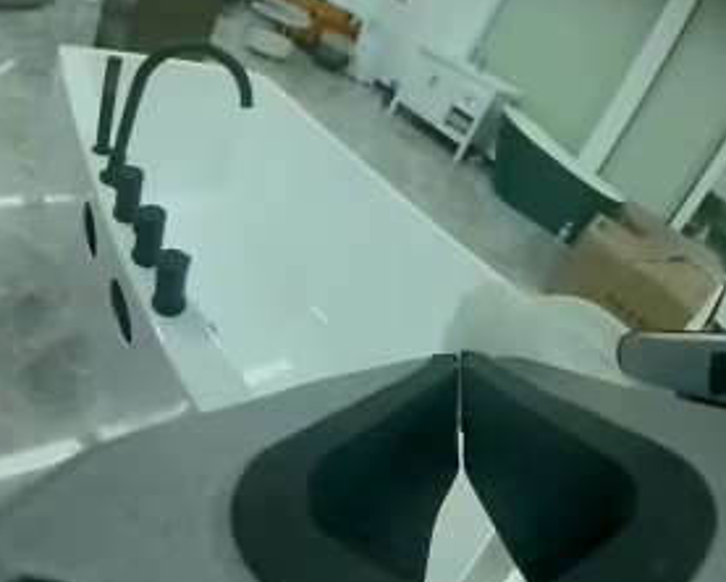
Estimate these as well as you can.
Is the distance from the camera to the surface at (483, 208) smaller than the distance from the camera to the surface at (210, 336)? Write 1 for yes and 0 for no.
0
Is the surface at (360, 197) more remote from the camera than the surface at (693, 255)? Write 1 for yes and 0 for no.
0
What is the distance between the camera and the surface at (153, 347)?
0.54 m
